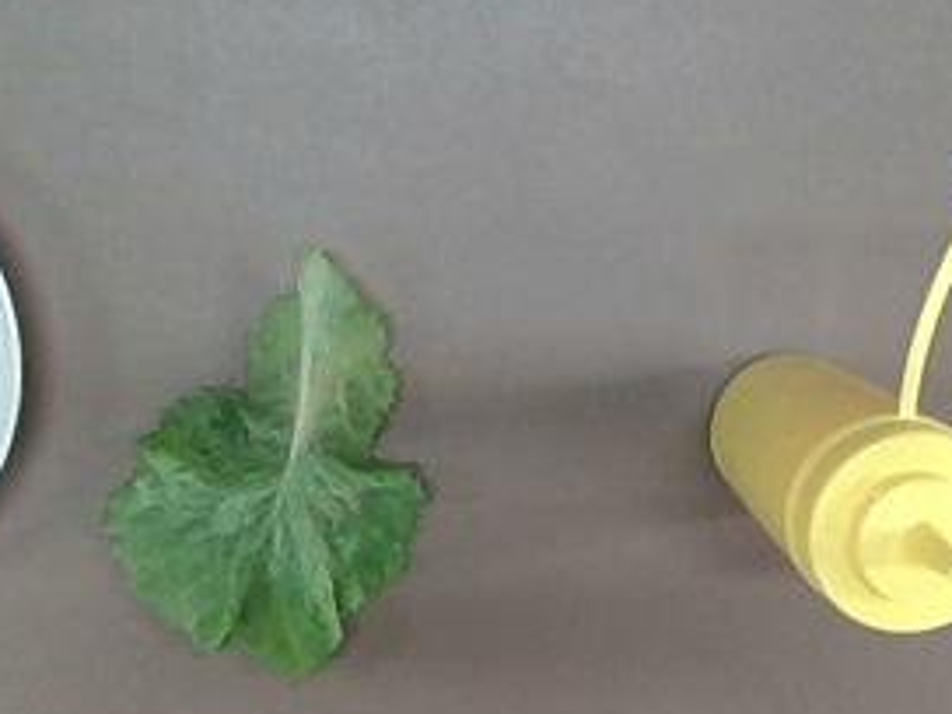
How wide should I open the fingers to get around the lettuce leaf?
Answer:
Roughly 14.3 cm.
